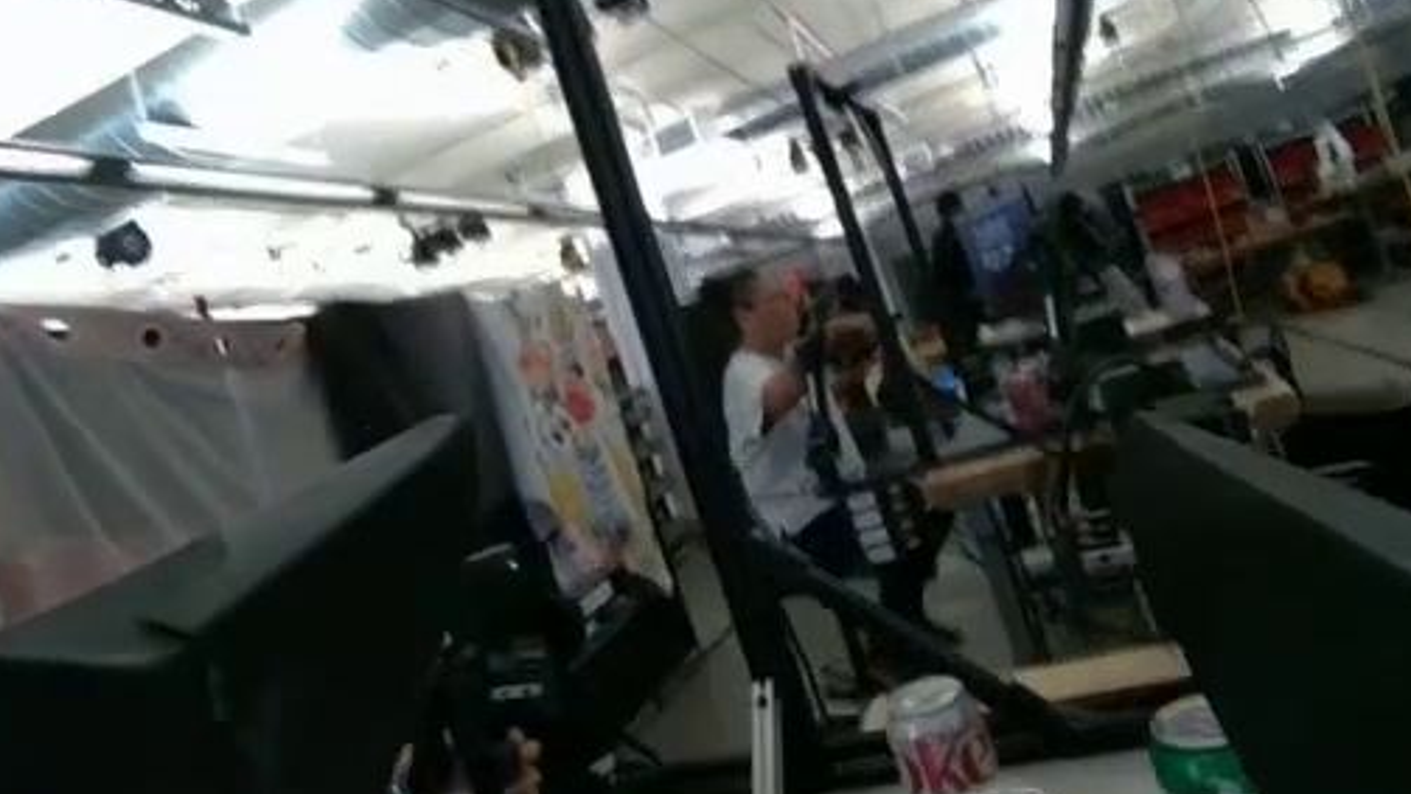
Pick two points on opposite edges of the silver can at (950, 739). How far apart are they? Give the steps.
Real size ≈ 6.4 cm
Endpoints: (897, 758), (984, 728)
Size in the image = √((984 − 897)² + (758 − 728)²) = 92 px
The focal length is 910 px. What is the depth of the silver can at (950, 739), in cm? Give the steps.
Distance from the camera = focal length × real size / size in the image = 910 × 6.4 / 92 = 63.3 cm
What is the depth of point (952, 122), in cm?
417.6
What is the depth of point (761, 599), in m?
0.797
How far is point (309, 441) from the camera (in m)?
2.418
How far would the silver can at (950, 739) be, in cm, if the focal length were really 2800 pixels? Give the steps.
Distance from the camera = focal length × real size / size in the image = 2800 × 6.4 / 92 = 194.8 cm
